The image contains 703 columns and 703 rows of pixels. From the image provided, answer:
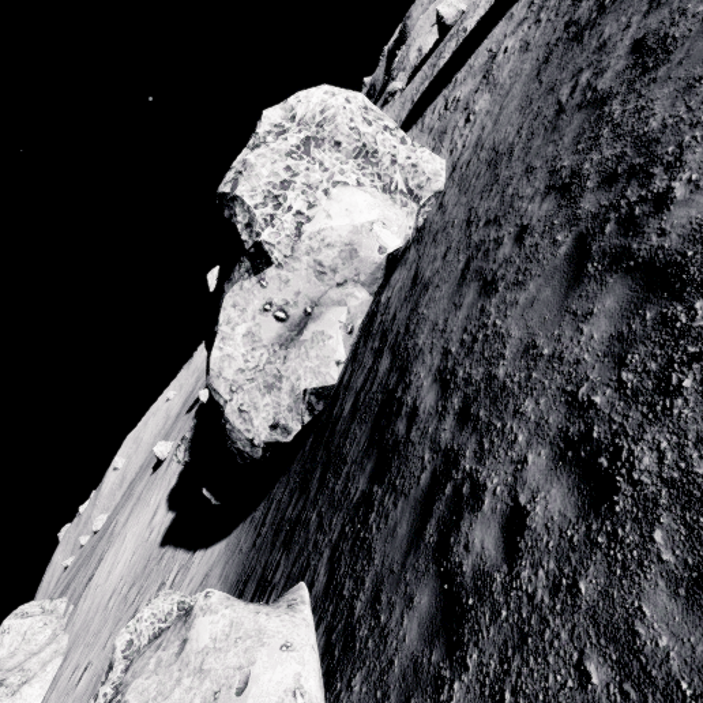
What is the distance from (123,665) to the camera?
7479 millimetres

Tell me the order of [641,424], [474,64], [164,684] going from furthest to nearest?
[474,64] > [164,684] > [641,424]

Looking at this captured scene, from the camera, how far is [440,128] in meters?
23.6

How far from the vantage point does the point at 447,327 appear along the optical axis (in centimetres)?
953

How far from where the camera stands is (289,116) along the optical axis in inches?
588

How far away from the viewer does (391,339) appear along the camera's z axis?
13249 millimetres

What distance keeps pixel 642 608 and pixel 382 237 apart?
12.4 meters

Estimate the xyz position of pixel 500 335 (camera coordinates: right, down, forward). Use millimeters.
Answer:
(2369, -277, 7183)

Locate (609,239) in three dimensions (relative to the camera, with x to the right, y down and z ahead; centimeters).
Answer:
(334, -149, 586)

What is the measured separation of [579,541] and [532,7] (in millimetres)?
24323

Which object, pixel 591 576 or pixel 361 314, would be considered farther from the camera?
pixel 361 314

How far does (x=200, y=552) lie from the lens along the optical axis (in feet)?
87.2

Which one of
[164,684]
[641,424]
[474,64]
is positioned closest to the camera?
[641,424]

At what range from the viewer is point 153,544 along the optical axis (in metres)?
35.5

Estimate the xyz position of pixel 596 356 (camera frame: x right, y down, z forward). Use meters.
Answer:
(2.63, 0.03, 4.94)

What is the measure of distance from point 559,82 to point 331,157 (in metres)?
7.09

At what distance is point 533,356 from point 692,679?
3.77 metres

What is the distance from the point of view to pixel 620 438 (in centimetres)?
411

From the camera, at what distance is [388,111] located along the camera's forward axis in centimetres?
4103

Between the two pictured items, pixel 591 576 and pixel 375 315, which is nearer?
pixel 591 576

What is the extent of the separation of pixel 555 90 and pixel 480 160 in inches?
130

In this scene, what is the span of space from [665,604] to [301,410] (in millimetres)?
12659
